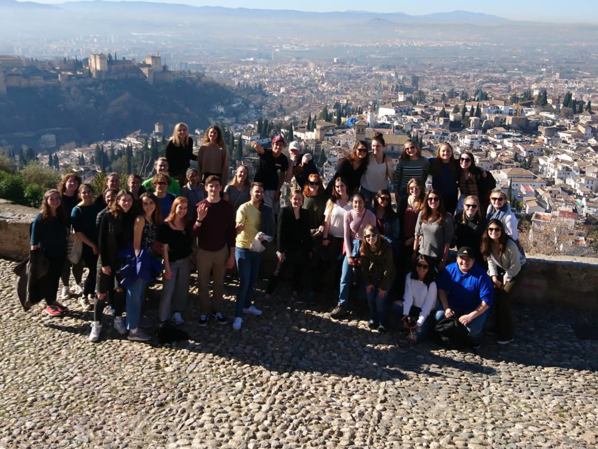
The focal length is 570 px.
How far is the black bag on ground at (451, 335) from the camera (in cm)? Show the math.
Opposite edges: (435, 332), (469, 332)
Physical size ≈ 24.6 cm
Apparent size = 469 - 435 = 34 px
Depth = focal length * physical size / apparent size = 570 * 24.6 / 34 = 412.4 cm
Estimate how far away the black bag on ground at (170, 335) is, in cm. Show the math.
Opposite edges: (157, 340), (187, 334)
Physical size ≈ 22.9 cm
Apparent size = sqrt((187 - 157)^2 + (340 - 334)^2) = 31 px
Depth = focal length * physical size / apparent size = 570 * 22.9 / 31 = 421.1 cm
